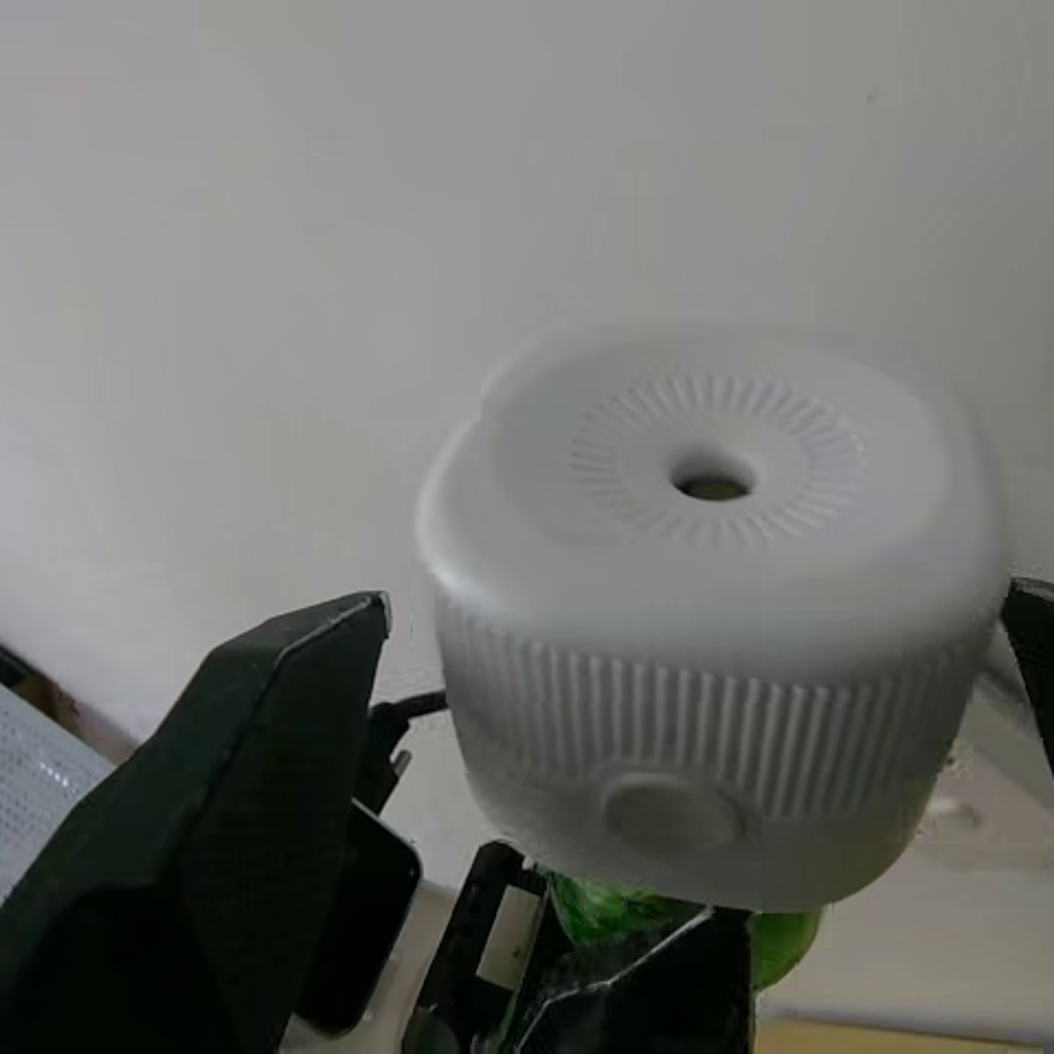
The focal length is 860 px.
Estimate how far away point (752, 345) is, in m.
0.101
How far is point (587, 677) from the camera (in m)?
0.075
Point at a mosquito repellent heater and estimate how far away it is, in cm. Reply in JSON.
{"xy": [710, 618], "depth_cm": 7.4}
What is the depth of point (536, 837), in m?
0.090
